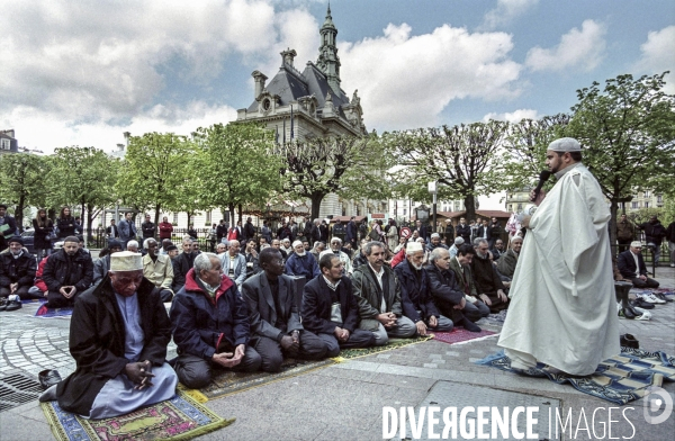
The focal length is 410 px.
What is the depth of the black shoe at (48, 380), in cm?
388.3
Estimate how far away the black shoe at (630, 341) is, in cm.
505.9
